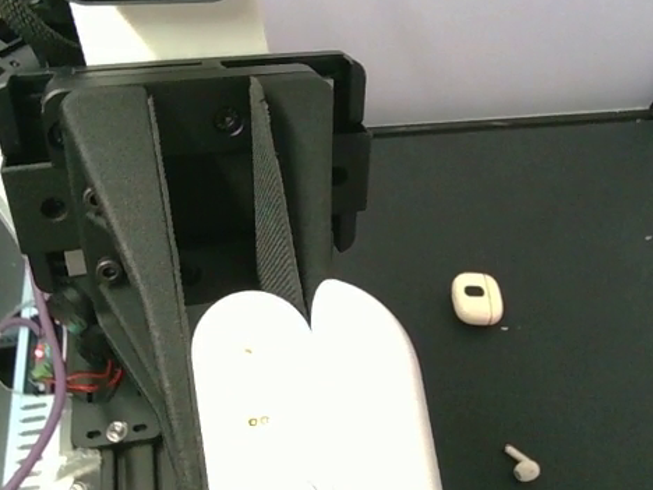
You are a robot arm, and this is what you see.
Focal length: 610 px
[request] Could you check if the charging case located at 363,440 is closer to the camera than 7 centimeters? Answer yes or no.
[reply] no
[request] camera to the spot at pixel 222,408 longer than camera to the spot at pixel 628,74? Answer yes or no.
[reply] no
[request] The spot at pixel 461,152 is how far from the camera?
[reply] It's about 73.5 centimeters away.
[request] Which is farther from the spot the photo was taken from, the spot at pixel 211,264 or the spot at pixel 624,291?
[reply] It's the spot at pixel 624,291.
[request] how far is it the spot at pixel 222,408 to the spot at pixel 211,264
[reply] Roughly 6.4 centimeters.
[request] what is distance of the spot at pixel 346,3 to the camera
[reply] It's about 65.4 centimeters away.
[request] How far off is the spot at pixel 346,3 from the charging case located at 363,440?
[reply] roughly 62.5 centimeters
